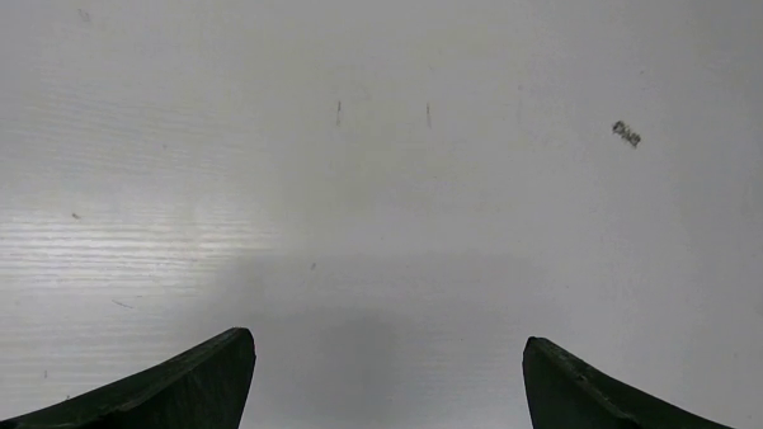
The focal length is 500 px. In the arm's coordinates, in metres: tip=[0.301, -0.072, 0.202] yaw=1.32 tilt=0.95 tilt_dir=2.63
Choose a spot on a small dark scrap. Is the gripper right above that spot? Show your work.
Small dark scrap: at (622, 130)
Spot straight below the gripper: (302, 317)
Offset right in the picture ≈ 0.255 m
Offset up in the picture ≈ 0.151 m
Picture right, in the arm's axes = (cos(yaw), sin(yaw)) = (cos(1.32), sin(1.32)) = (0.248, 0.969)
Picture up, in the arm's axes = (-sin(yaw), cos(yaw)) = (-0.969, 0.248)
Move = offset right * picture right + offset up * picture up = 0.255 * (0.248, 0.969) + 0.151 * (-0.969, 0.248) = (-0.083, 0.285) m
Goal = tip + move = (0.301, -0.072) + (-0.083, 0.285) = (0.218, 0.213) m
Length of the move = sqrt((-0.083)^2 + 0.285^2) = 0.297 m
Lined up (within 0.02 m)? 0.297 >= 0.02, so no
